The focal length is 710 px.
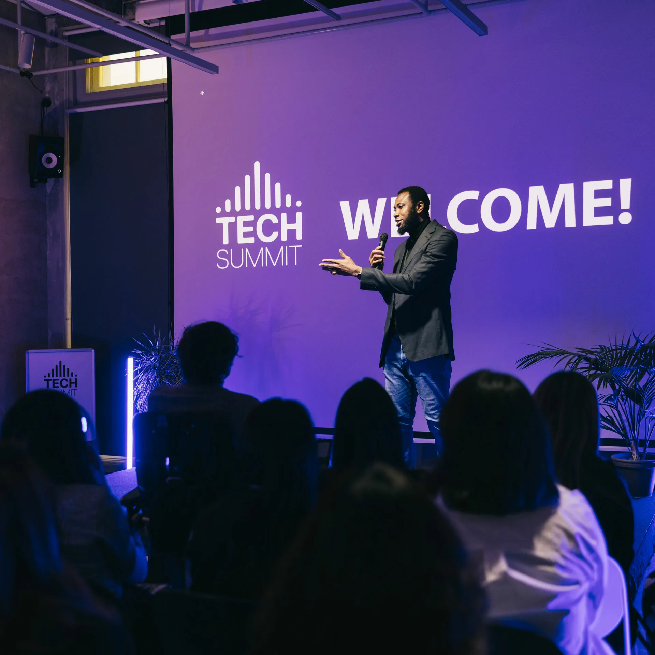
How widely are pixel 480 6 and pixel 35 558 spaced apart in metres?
5.23

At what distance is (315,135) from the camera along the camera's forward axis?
224 inches

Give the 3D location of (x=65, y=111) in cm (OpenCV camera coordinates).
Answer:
(-252, -207, 679)

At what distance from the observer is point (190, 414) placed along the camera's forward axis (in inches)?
95.1

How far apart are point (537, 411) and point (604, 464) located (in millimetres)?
785

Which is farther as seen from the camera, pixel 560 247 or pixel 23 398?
pixel 560 247

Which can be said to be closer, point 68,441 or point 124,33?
point 68,441

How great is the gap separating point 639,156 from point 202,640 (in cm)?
453

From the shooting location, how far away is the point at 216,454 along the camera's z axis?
237 cm

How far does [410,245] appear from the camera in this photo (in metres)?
4.23

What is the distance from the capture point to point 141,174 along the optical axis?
6504 mm

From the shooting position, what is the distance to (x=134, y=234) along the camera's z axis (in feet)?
21.5

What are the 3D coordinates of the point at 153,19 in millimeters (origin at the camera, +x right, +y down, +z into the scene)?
(-1591, -2815, 6469)

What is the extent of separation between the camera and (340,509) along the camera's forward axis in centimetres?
65

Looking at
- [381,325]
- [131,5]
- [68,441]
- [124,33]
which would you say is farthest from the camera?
[131,5]

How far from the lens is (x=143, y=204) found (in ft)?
21.4

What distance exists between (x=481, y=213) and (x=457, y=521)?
165 inches

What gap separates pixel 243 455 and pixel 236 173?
4.25m

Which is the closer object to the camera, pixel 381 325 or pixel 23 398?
pixel 23 398

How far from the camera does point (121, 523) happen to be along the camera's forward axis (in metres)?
1.74

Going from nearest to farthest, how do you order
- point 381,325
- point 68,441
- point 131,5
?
point 68,441 → point 381,325 → point 131,5

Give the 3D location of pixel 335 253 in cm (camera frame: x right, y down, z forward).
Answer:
(7, -59, 566)

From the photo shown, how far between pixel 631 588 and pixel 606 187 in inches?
126
